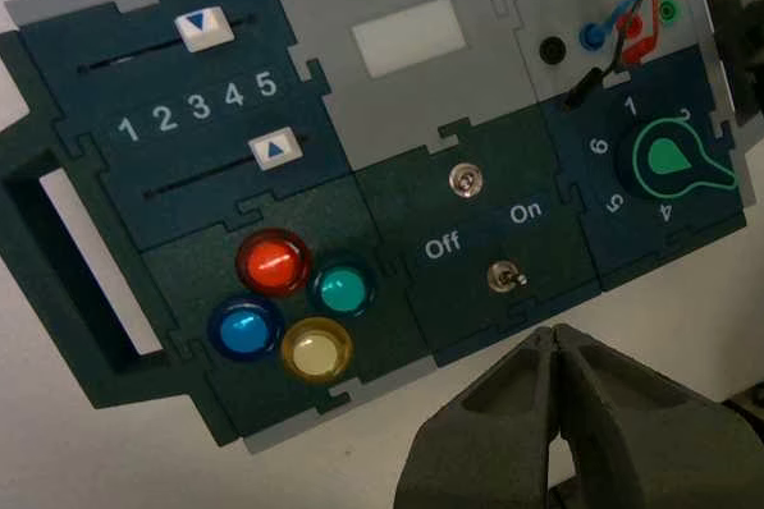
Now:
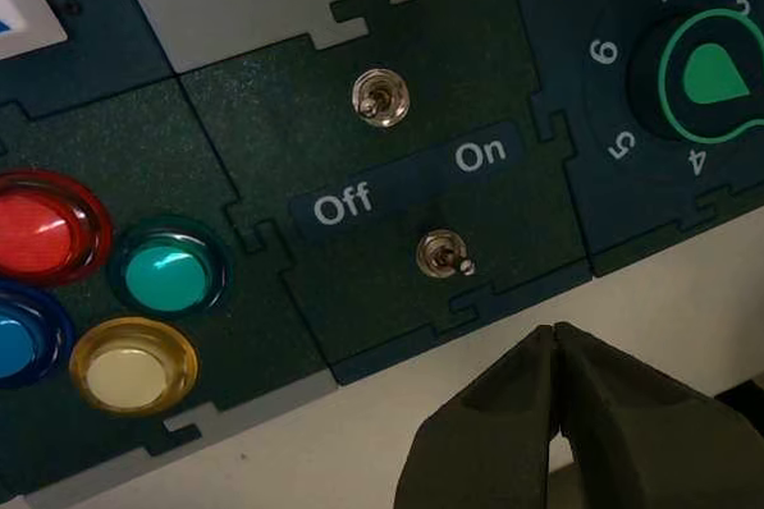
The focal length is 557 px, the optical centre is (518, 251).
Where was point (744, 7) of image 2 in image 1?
[686, 114]
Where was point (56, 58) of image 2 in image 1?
[294, 166]
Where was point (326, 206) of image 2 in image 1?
[433, 246]
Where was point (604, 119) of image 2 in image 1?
[602, 187]
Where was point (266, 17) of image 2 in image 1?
[403, 137]
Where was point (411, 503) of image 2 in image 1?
on the gripper
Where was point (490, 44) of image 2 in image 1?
[529, 145]
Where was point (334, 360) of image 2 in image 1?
[435, 348]
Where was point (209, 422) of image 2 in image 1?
[355, 391]
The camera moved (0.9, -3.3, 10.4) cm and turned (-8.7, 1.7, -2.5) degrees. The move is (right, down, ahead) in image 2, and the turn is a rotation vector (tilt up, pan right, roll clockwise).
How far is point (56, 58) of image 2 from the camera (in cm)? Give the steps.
Match in image 1: (294, 166)
Lens distortion: small
Corrected for the turn = (294, 166) rotated by (8.7, -1.7, 2.5) degrees = (272, 64)
Disparity in x = 272 - 56 = 216 px
Pixels from centre = 272 - 518 = -246 px
Depth = (focal length * move right - pixels from centre * move ahead) / disparity = (557 * 0.9 - (-246) * 10.4) / 216 = (501.3 - (-2558.4)) / 216 = 3059.7 / 216 = 14.2 cm
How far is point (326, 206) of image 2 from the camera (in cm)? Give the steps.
Match in image 1: (433, 246)
Lens distortion: small
Corrected for the turn = (433, 246) rotated by (8.7, -1.7, 2.5) degrees = (417, 156)
Disparity in x = 417 - 326 = 91 px
Pixels from centre = 417 - 518 = -101 px
Depth = (focal length * move right - pixels from centre * move ahead) / disparity = (557 * 0.9 - (-101) * 10.4) / 91 = (501.3 - (-1050.4)) / 91 = 1551.7 / 91 = 17.1 cm
